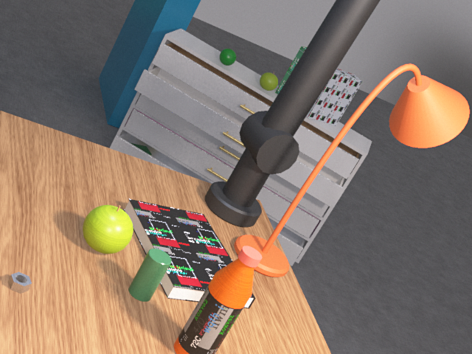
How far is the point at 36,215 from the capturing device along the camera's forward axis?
1.26 meters

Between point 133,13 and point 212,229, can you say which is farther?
point 133,13

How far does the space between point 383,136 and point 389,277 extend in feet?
7.34

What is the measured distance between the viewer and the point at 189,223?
144.1 cm

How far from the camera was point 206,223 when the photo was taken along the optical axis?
147.4 cm

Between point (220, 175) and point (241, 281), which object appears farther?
point (220, 175)

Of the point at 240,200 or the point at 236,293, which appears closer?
the point at 236,293

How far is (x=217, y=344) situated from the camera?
112.5 centimetres

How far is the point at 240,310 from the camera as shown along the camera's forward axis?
1.10 meters

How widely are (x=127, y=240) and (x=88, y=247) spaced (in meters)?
0.07

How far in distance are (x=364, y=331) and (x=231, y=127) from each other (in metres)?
0.92

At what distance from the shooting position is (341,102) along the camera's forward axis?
3.15 m

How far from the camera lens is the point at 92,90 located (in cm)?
380.2

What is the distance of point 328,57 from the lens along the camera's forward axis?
1464 millimetres

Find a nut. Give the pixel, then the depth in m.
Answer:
[19, 282], 1.078 m

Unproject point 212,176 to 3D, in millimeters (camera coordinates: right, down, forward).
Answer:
(-97, -1, 3258)

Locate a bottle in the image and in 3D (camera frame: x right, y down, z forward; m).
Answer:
[219, 306], at (-0.022, 0.175, 1.091)

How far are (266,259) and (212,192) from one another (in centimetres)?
18.7

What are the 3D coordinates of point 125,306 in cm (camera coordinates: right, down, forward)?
(-16.0, 18.8, 117.4)
